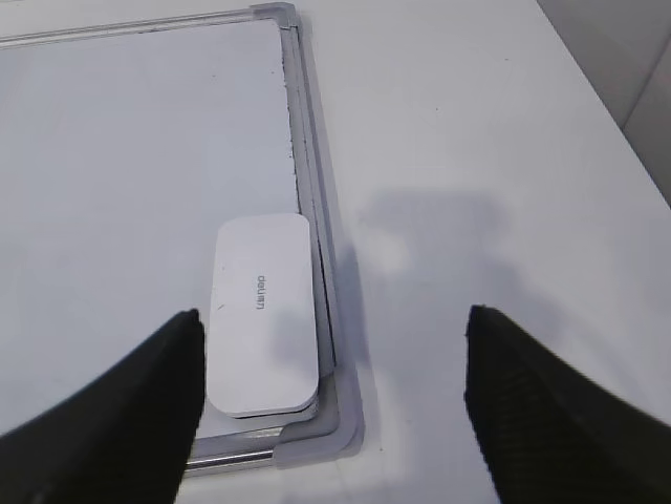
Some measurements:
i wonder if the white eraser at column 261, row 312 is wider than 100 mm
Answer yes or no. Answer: no
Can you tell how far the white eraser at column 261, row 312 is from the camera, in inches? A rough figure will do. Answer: 12 in
